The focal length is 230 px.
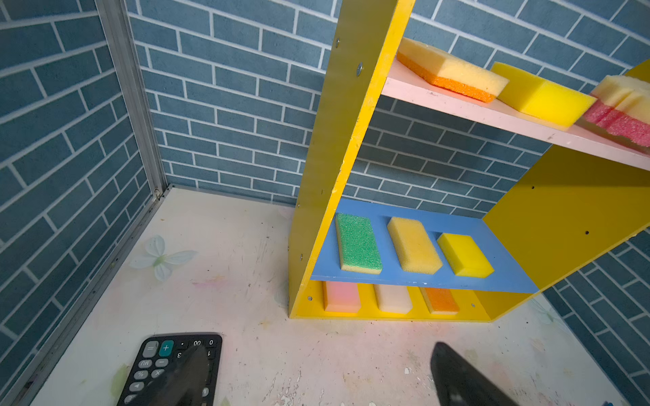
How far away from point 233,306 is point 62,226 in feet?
1.005

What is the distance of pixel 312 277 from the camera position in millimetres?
367

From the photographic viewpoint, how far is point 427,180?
0.675 metres

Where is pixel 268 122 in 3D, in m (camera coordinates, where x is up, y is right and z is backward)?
(0.223, -0.117, -0.551)

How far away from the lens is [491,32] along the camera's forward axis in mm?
452

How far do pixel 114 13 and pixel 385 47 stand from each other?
51.3 cm

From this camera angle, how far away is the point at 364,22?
203mm

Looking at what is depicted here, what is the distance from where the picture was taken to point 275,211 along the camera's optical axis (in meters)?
0.652

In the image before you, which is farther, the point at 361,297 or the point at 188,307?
the point at 361,297

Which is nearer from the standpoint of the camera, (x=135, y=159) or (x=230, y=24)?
(x=230, y=24)

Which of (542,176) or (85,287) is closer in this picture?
(85,287)

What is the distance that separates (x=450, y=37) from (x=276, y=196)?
535 mm

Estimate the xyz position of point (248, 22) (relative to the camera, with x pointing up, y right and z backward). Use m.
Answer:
(0.353, -0.128, -0.431)

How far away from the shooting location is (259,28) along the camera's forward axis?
17.24 inches

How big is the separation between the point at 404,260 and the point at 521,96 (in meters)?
0.259

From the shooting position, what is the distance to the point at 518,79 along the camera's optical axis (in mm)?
246

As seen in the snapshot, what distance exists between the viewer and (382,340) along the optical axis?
1.554 feet

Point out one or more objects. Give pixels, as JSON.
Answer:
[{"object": "black calculator", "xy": [168, 365]}]
